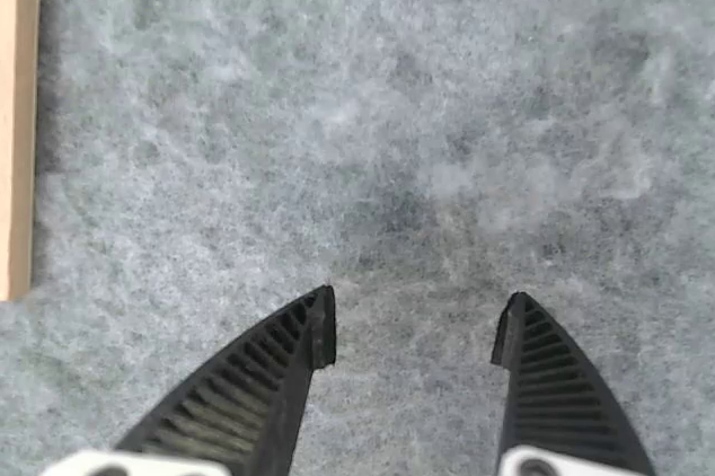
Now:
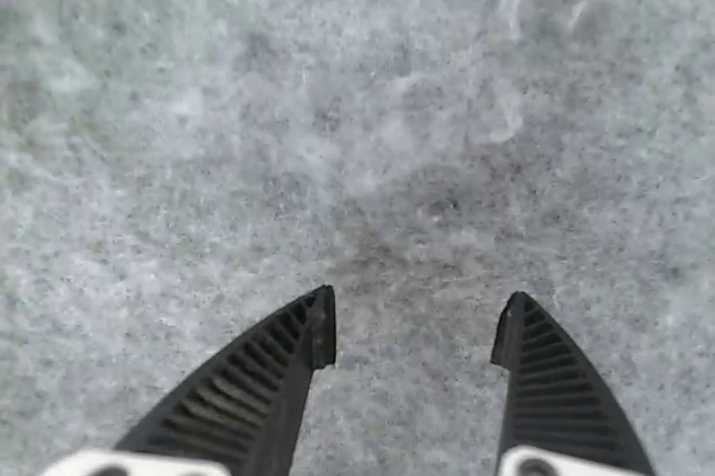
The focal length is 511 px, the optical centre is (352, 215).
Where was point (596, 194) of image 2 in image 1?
[696, 263]
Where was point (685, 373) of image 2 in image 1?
out of view
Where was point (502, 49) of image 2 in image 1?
[636, 108]
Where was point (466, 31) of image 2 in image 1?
[605, 85]
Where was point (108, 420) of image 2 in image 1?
hidden
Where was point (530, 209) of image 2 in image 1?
[632, 266]
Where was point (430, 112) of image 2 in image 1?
[556, 156]
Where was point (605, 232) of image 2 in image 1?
[697, 301]
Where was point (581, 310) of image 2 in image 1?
[661, 372]
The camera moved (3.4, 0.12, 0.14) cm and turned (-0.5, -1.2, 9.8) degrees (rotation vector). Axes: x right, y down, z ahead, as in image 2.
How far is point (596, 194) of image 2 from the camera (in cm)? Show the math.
In image 1: (696, 263)
Lens distortion: small
Corrected for the turn = (696, 263) rotated by (0.5, 1.2, -9.8) degrees = (714, 198)
Parallax in x = 714 − 596 = 118 px
Pixels from centre = 714 − 352 = 362 px
Depth = (focal length × move right − pixels from centre × move ahead) / parallax = (511 × 3.4 − 362 × 0.14) / 118 = (1737.4 − 50.68) / 118 = 1686.72 / 118 = 14.3 cm
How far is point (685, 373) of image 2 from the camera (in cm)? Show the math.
In image 1: out of view, so can't triangulate
Depth ≈ 14.8 cm
